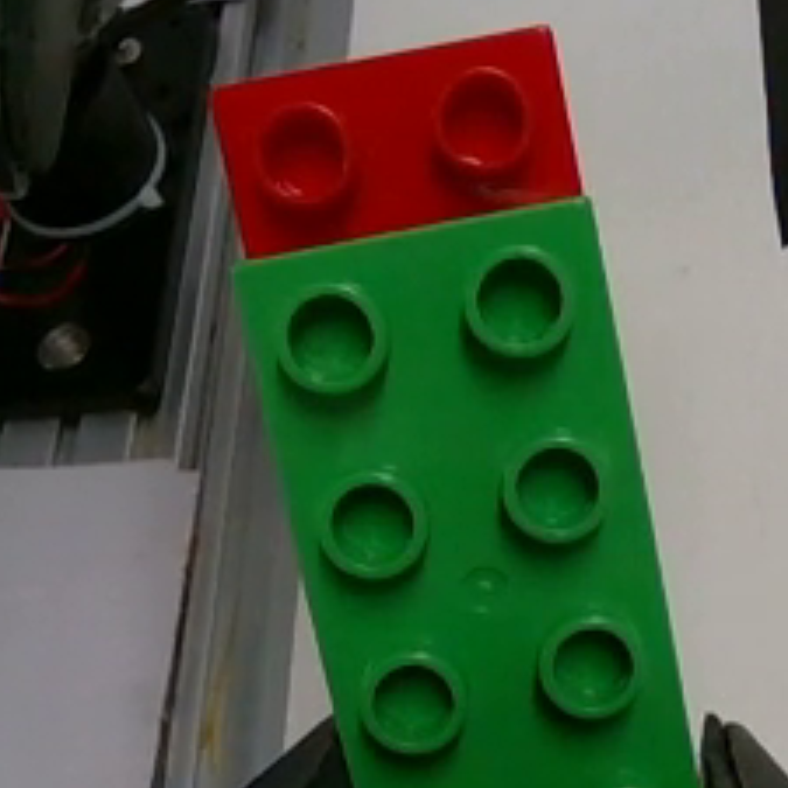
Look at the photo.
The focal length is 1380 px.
Let me check the distance from the small red studded plastic brick at (376, 145) to the long green studded plastic brick at (439, 369). Use centimeters. A rough figure will do. About 2 cm
Width of the small red studded plastic brick at (376, 145) greater than 3.5 cm? No
what length is the small red studded plastic brick at (376, 145)
Use centimeters. A rough figure will do. About 3 cm
